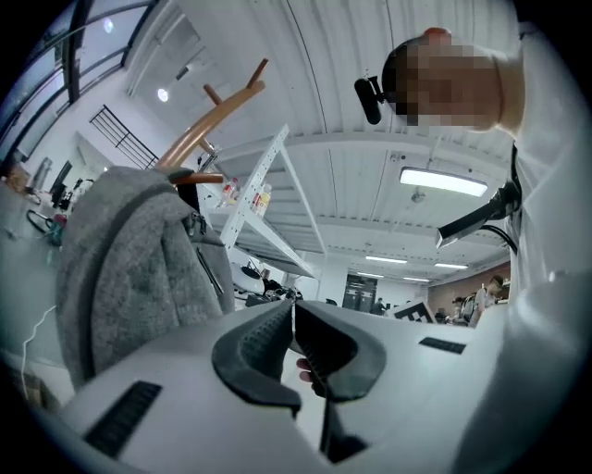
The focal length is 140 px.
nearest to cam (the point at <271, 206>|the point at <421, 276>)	the point at <271, 206>
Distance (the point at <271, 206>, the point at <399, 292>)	5.6 metres
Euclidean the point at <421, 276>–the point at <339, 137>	5.4 metres
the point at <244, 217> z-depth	0.5 metres
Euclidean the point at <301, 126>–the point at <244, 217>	1.6 metres
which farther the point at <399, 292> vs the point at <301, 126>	the point at <399, 292>
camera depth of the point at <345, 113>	1.2 metres
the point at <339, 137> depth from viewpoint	1.3 metres
